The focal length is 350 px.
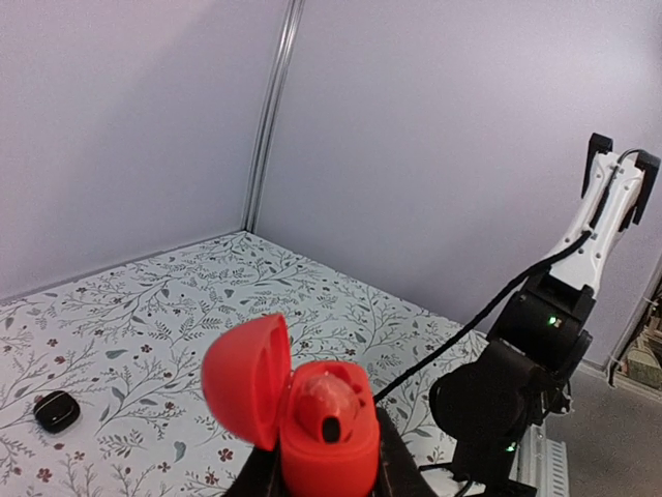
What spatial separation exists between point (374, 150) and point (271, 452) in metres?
0.780

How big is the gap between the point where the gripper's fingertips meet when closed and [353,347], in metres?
0.487

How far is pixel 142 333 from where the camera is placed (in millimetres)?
460

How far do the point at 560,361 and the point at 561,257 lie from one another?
92 mm

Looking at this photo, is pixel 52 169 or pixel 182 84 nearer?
pixel 52 169

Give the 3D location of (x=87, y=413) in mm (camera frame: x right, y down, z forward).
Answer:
(-271, 192, 303)

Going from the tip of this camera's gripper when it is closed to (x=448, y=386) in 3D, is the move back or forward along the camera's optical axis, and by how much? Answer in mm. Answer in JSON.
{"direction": "forward", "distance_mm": 122}

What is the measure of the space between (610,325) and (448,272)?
1.371 ft

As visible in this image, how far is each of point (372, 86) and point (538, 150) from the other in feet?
1.303

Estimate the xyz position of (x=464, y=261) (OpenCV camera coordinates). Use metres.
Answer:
(0.306, 0.040, 0.748)

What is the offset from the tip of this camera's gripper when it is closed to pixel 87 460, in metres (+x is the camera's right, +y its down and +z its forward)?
(-0.242, 0.166, 0.158)

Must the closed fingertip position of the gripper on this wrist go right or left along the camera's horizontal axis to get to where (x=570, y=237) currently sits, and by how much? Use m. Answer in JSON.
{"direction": "right", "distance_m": 0.225}

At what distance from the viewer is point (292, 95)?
0.863m

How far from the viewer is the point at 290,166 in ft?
2.980

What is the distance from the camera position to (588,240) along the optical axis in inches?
10.31

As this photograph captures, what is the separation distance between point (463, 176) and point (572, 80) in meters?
0.327

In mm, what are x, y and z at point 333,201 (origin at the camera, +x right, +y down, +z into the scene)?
(14, -105, 871)

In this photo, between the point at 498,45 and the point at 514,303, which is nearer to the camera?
the point at 514,303

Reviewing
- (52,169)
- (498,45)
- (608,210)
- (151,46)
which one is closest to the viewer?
(608,210)

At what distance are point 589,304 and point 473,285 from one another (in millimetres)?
523

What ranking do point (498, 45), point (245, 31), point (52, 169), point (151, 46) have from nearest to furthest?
point (52, 169) < point (151, 46) < point (498, 45) < point (245, 31)

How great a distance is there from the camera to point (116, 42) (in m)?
0.458

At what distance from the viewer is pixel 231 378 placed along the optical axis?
62mm

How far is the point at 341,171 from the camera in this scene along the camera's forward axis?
2.769ft

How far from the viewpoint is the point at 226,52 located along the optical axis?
2.250 ft

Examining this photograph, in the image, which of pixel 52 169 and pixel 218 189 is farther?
pixel 218 189

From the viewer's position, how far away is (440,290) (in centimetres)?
79.0
